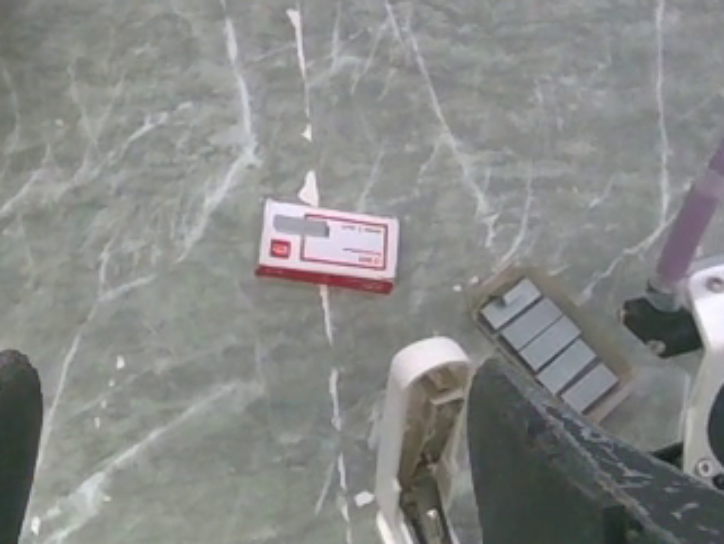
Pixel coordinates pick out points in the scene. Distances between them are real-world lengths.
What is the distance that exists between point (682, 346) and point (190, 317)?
0.238 m

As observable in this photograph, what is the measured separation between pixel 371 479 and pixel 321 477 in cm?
2.3

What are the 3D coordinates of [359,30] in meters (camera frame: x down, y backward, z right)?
(-0.142, -0.574, -0.002)

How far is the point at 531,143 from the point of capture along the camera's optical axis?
55.9 centimetres

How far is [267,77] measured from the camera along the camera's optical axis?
545mm

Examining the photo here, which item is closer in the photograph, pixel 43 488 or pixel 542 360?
pixel 43 488

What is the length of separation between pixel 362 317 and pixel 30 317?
161 mm

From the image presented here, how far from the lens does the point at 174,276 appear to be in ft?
1.567

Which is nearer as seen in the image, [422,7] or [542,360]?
[542,360]

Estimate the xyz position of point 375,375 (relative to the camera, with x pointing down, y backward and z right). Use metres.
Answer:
(0.050, -0.474, 0.006)

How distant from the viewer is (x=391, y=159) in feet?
1.758

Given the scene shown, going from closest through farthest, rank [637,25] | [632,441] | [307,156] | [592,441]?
[592,441] → [632,441] → [307,156] → [637,25]

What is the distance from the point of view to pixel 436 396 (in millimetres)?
364

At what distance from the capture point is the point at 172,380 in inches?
17.82

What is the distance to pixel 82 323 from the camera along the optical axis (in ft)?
1.497

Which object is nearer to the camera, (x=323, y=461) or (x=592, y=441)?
(x=592, y=441)

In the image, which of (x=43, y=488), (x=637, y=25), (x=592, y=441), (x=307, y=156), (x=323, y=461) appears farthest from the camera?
(x=637, y=25)

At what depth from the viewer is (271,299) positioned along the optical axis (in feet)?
1.584

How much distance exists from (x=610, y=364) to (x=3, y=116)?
33.8cm

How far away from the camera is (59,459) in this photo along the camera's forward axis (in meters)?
0.425

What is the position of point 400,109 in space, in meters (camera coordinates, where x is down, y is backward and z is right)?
(-0.092, -0.552, 0.021)

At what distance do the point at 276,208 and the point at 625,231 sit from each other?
195 millimetres

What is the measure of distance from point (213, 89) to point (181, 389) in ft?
0.578
